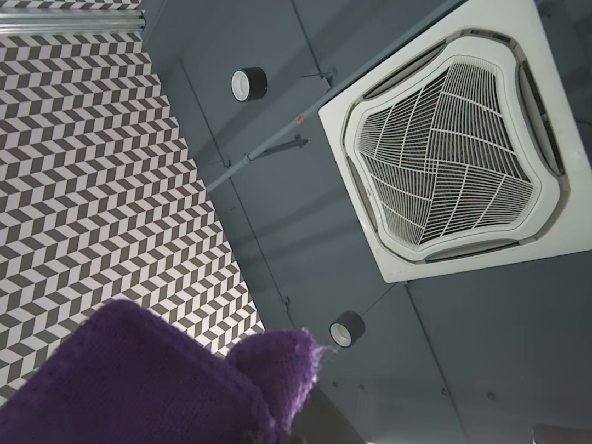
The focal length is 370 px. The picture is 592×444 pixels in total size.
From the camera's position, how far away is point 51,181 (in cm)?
63.3

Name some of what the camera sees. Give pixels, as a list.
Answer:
- cloth [132,428]

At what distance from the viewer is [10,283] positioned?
1.840 feet

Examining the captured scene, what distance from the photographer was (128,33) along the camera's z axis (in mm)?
793

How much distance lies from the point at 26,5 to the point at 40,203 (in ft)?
1.145

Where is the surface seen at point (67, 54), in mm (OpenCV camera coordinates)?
(-473, -325, 697)

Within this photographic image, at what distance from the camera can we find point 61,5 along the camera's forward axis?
0.664m

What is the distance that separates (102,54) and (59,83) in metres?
0.120

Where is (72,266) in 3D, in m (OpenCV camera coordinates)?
(-0.423, 0.080, 0.630)

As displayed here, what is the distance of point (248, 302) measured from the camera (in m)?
0.880

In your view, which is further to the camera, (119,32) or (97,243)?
(119,32)

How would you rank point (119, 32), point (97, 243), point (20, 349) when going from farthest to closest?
point (119, 32)
point (97, 243)
point (20, 349)

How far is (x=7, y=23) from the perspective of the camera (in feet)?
1.994

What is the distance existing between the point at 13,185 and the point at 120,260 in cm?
23.1

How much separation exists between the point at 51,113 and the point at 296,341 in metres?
0.765

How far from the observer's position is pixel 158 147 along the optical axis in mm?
791

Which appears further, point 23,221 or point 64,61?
point 64,61

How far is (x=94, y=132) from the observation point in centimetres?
70.2
